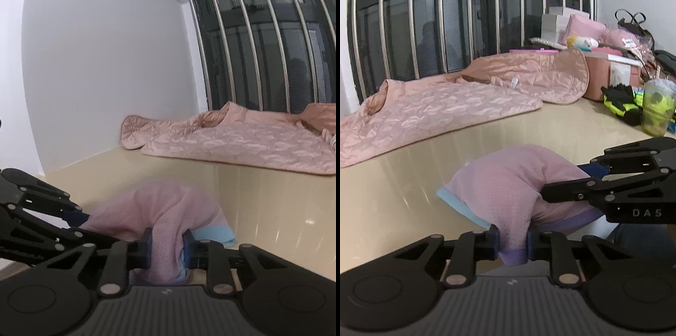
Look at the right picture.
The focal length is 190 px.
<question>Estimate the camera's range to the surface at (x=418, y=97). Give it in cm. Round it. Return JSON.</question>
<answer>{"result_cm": 61}</answer>
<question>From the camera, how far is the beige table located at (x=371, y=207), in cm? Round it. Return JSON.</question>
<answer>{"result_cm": 20}</answer>
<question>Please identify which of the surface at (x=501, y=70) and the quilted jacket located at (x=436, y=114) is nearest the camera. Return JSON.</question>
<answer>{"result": "quilted jacket located at (x=436, y=114)"}</answer>
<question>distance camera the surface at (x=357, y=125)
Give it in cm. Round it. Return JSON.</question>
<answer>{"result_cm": 39}</answer>
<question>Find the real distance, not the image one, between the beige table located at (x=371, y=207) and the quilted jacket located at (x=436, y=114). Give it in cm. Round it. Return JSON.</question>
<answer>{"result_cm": 30}</answer>
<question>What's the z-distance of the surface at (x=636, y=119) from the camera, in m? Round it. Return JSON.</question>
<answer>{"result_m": 0.36}</answer>
